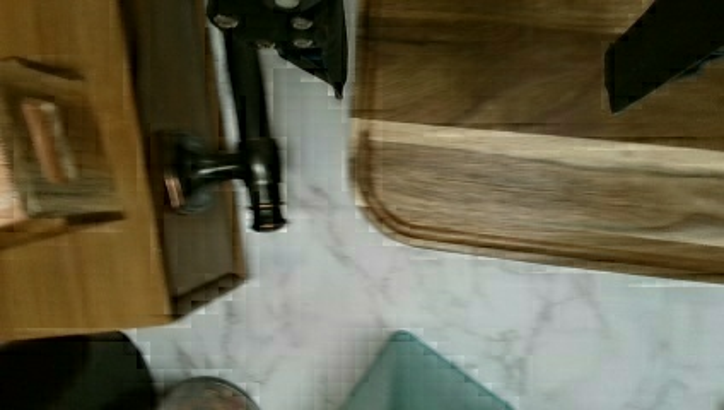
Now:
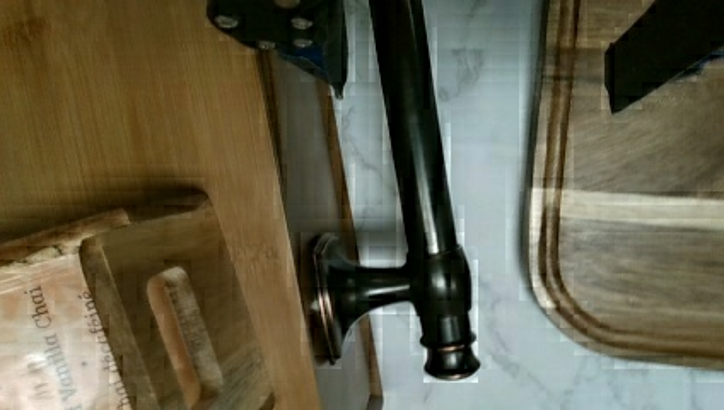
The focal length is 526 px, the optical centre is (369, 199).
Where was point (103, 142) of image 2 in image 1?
[19, 44]
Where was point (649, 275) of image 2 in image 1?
[433, 183]
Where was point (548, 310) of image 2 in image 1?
[361, 208]
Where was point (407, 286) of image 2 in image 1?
[239, 165]
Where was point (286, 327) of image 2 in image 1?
[131, 167]
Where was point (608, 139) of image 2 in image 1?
[403, 83]
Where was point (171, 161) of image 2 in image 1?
[61, 56]
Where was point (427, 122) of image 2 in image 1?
[250, 51]
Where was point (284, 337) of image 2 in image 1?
[129, 174]
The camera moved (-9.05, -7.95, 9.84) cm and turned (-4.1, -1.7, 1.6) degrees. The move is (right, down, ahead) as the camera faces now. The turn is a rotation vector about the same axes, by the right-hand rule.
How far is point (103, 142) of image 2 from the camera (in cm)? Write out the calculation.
In image 1: (19, 44)
Lens distortion: small
With the camera's turn undone = (19, 44) rotated by (4.1, 1.7, -1.6) degrees = (29, 15)
Disparity in y = 15 - 142 = -127 px
Pixels from centre = 15 - 199 = -184 px
Depth = (focal length * move down - pixels from centre * move ahead) / disparity = (526 * (-7.95) - (-184) * 9.84) / (-127) = (-4181.7 - (-1810.56)) / (-127) = -2371.14 / (-127) = 18.7 cm
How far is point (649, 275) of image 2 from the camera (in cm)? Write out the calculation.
In image 1: (433, 183)
Lens distortion: small
With the camera's turn undone = (433, 183) rotated by (4.1, 1.7, -1.6) degrees = (448, 143)
Disparity in x = 448 - 649 = -201 px
Pixels from centre = 448 - 369 = 79 px
Depth = (focal length * move right - pixels from centre * move ahead) / disparity = (526 * (-9.05) - 79 * 9.84) / (-201) = (-4760.3 - 777.36) / (-201) = -5537.66 / (-201) = 27.6 cm
